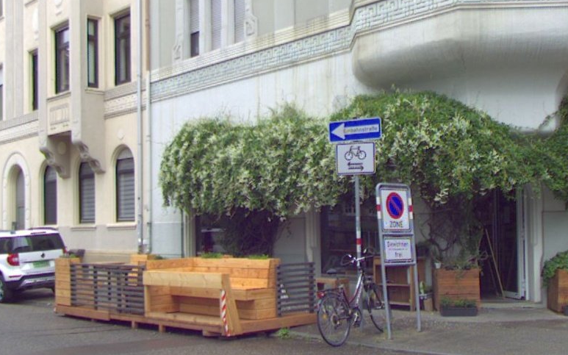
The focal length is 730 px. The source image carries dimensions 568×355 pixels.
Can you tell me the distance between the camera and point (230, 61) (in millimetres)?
16638

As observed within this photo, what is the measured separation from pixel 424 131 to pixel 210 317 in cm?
431

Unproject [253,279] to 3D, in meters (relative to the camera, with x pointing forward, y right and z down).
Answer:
(11.35, -0.49, 1.54)

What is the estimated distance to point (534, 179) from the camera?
12782 millimetres

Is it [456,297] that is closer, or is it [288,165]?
[456,297]

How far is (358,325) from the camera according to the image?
10.0 meters

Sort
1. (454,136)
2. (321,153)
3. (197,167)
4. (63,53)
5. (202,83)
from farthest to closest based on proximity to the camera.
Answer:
(63,53) → (202,83) → (197,167) → (321,153) → (454,136)

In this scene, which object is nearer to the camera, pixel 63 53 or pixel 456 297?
pixel 456 297

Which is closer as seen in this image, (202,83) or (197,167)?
(197,167)

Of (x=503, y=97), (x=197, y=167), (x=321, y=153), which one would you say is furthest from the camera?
(x=197, y=167)

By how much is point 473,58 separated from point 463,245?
302cm

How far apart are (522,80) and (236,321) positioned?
6026 millimetres

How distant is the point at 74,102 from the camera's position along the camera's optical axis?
20148mm

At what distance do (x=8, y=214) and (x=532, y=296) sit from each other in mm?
18441

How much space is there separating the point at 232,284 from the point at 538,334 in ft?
13.8

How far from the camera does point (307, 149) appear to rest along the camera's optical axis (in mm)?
13386

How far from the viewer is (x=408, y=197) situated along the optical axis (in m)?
13.1

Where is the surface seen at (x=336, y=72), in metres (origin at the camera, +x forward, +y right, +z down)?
(14.35, 0.98, -1.95)

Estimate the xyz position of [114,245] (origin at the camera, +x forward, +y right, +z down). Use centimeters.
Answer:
(1989, -470, 180)

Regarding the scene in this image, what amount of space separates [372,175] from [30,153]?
15276 millimetres

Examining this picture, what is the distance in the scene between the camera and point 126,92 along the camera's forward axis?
775 inches

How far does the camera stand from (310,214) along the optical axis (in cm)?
1486

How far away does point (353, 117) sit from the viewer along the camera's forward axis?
10.7 meters
